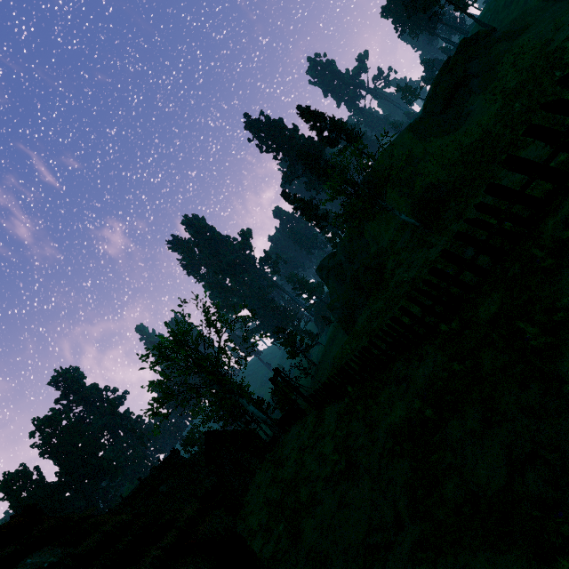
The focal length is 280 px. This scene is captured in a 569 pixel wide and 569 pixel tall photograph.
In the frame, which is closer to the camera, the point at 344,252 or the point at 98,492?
the point at 344,252

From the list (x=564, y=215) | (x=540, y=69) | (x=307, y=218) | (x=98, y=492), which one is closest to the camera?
(x=564, y=215)

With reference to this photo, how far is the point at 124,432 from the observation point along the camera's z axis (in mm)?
77688

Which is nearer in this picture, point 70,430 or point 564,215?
point 564,215

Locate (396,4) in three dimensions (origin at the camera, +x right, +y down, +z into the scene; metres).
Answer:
(30.15, -75.79, 76.88)

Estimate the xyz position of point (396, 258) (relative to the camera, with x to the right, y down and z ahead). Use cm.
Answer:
(1221, -287, 3112)

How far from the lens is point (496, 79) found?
91.6 feet

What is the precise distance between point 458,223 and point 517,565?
1819 centimetres

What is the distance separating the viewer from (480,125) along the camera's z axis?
27344mm

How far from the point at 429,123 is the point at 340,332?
34914 mm

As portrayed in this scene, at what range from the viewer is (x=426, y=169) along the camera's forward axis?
3362cm

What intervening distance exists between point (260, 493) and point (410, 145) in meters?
40.5

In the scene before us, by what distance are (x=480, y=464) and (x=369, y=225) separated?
137 ft

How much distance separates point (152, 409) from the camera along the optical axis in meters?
26.1

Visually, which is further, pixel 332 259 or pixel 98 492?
pixel 98 492

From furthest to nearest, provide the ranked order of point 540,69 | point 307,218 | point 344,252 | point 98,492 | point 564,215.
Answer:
point 98,492, point 307,218, point 344,252, point 540,69, point 564,215

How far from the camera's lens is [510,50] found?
26.8m

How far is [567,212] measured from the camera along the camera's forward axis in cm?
512

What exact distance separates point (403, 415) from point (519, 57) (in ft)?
114

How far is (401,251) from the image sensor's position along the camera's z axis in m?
29.9

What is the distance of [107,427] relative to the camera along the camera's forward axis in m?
77.5

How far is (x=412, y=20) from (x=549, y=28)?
69576mm

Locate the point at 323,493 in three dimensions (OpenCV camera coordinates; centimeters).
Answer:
(153, 829, 1127)
